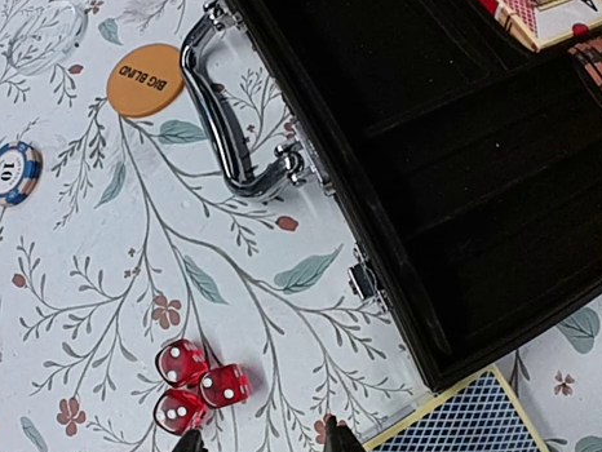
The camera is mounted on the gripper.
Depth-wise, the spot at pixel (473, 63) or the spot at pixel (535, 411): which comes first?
spot at pixel (535, 411)
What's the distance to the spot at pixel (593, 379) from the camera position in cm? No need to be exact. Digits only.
16
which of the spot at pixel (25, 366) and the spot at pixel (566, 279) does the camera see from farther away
spot at pixel (25, 366)
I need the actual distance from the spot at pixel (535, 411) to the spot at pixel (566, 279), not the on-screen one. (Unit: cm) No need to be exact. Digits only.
6
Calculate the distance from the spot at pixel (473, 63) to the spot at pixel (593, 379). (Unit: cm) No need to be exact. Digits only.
15
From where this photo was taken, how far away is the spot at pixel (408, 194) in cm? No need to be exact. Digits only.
18
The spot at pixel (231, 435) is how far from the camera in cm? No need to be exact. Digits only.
17
